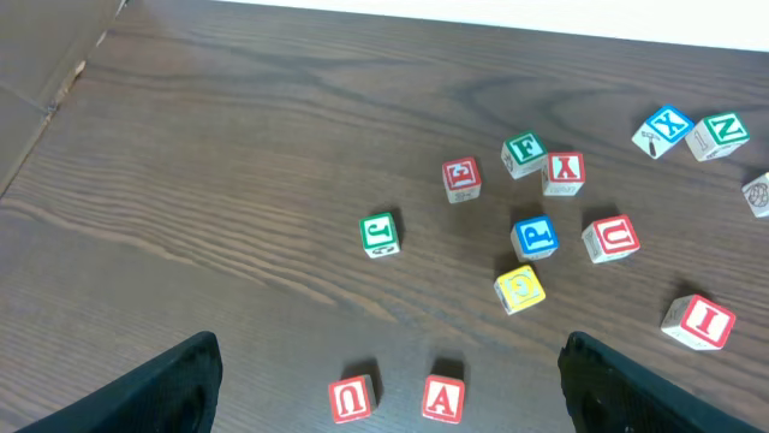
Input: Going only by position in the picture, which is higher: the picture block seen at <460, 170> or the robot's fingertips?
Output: The picture block seen at <460, 170> is higher in the picture.
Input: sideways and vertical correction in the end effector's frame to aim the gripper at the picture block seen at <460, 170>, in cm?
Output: Shift 6.8 centimeters right and 4.9 centimeters down.
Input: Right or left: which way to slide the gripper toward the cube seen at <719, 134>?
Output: Right for the cube seen at <719, 134>.
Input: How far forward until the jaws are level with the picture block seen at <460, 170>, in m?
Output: 0.276 meters more.
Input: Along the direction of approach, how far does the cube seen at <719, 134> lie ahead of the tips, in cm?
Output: It's 26.7 centimeters.
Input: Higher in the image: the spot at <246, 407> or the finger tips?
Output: The finger tips are higher in the image.
